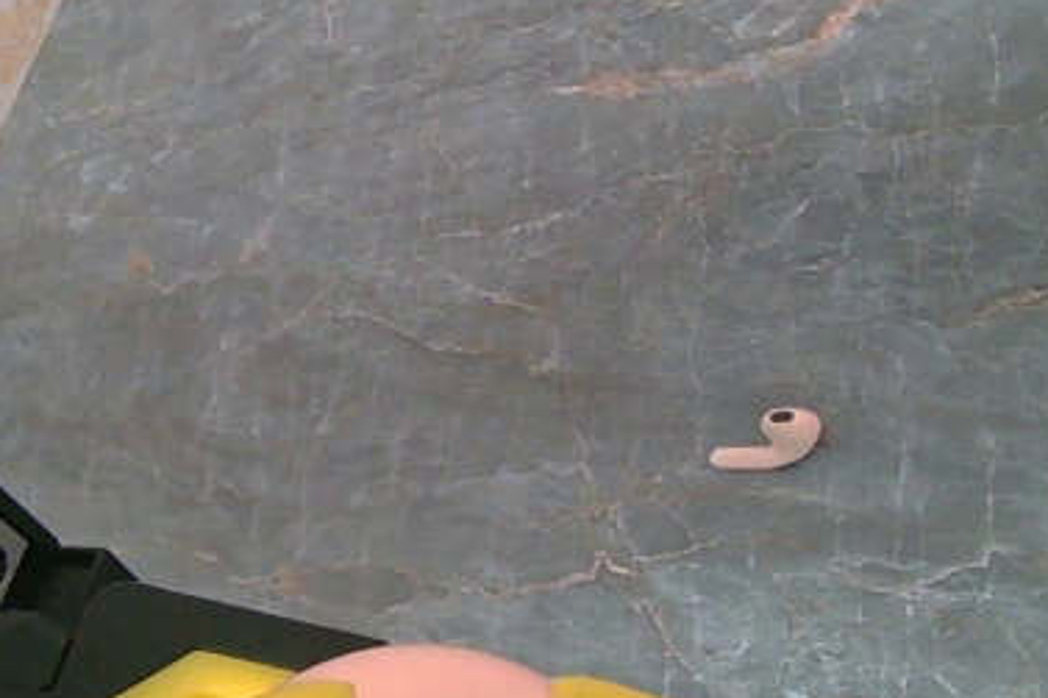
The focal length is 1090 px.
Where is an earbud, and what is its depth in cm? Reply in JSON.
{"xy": [793, 426], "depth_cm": 29.0}
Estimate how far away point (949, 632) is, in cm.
26.6
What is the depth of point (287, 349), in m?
0.426
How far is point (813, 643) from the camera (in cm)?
28.3
